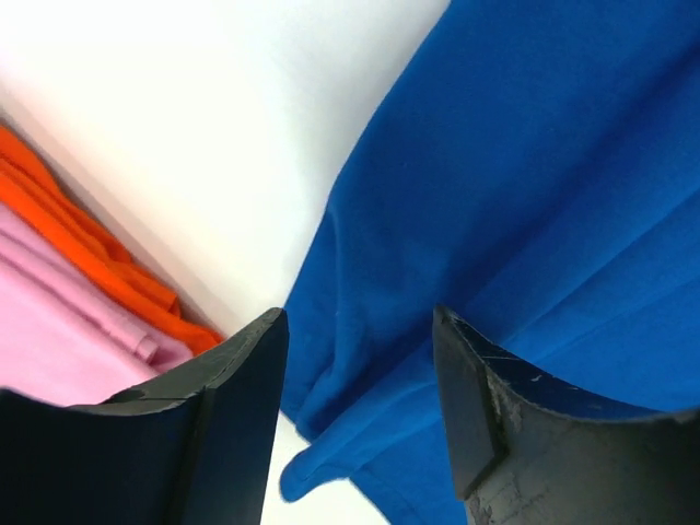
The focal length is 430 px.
- Is the camera more than 9 centimetres away from the orange cloth at (98,257)?
- Yes
- What distance separates the surface at (606,146) from the surface at (178,501) (cm)?
- About 13.3 centimetres
- Please report the distance between the lens and the surface at (91,140). (Unit: cm)
- About 20.7 centimetres
- Which lies at a shorter distance from the camera: the surface at (277,475) or the surface at (178,501)?
- The surface at (178,501)
- What's the depth to the surface at (518,112) (cm)?
- About 12.5 centimetres
- Checking: how far is the surface at (653,191) from my camera right now (cm)?
- About 11.4 centimetres
